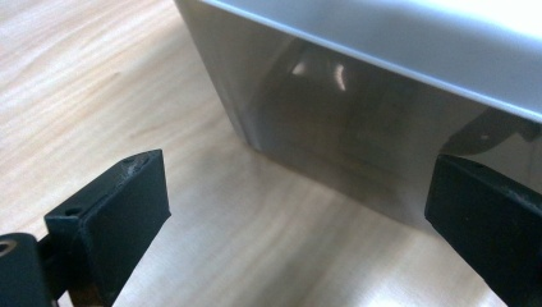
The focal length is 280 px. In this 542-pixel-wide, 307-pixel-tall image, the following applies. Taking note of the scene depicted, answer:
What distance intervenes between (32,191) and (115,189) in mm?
153

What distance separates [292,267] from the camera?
14.8 cm

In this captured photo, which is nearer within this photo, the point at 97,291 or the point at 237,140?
the point at 97,291

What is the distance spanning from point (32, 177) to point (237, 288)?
0.148 metres

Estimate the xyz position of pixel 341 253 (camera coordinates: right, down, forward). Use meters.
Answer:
(0.039, 0.054, 0.151)

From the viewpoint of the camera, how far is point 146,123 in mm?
192

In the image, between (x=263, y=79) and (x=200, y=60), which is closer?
(x=263, y=79)

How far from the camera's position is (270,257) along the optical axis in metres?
0.151

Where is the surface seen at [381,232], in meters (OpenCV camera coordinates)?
(0.062, 0.044, 0.156)

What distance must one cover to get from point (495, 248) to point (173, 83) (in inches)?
8.08

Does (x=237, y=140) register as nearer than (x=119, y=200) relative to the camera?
No

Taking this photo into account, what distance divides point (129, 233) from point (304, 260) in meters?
0.103

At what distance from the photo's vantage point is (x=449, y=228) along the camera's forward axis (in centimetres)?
8.1

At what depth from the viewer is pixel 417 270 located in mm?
146

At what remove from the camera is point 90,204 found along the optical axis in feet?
0.198

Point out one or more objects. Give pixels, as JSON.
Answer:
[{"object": "box wall", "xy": [358, 128]}]

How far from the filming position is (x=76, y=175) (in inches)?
6.90

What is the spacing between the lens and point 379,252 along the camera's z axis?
151mm
